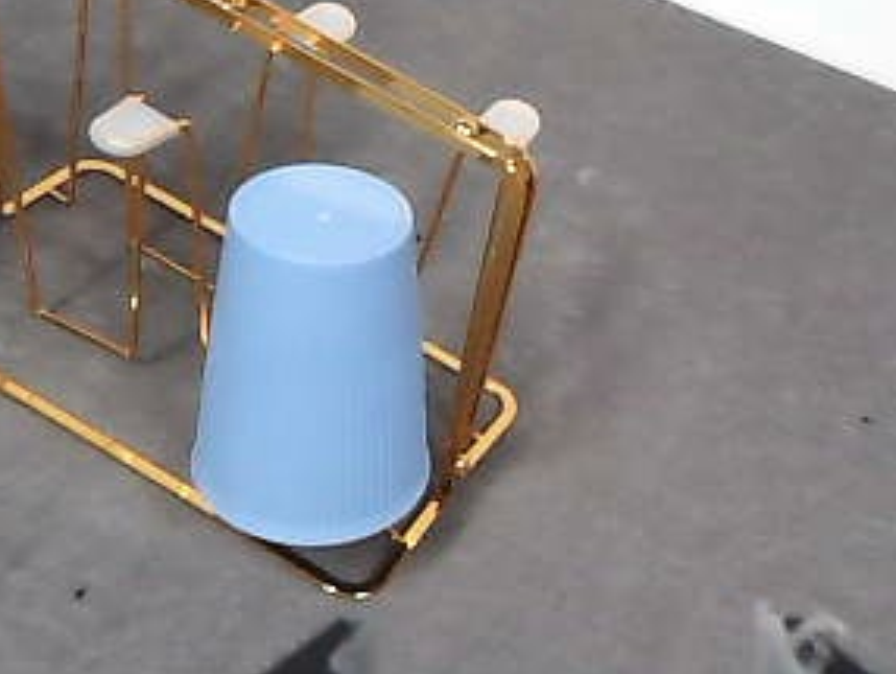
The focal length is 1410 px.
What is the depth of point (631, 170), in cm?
72.7
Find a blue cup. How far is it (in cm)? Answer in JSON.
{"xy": [311, 409], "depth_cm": 44.4}
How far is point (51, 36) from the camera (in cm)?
68.1
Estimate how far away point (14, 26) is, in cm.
67.8
